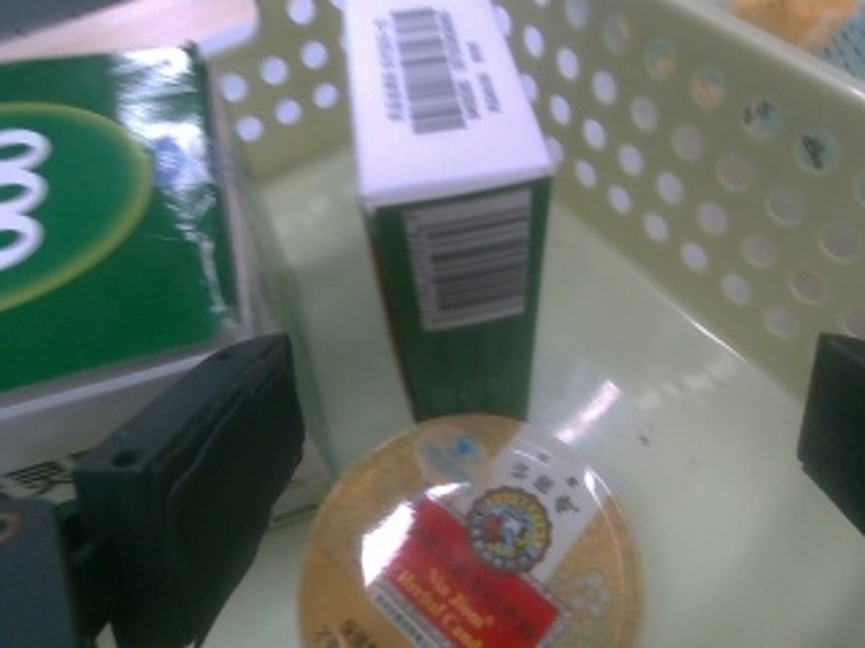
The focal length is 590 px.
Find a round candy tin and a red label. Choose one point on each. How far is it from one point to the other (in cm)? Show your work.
Round candy tin: pixel (471, 552), depth ~ 12.2 cm
Red label: pixel (487, 606), depth ~ 11.6 cm
Gap in the image plane ~ 0.9 cm
Depth gap = 12.2 - 11.6 = 0.6 cm
Distance = sqrt(gap in the image plane**2 + depth gap**2) = sqrt(0.9**2 + 0.6**2) = 1.1 cm
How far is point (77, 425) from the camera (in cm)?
8.8
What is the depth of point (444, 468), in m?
0.130
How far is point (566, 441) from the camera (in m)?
0.162
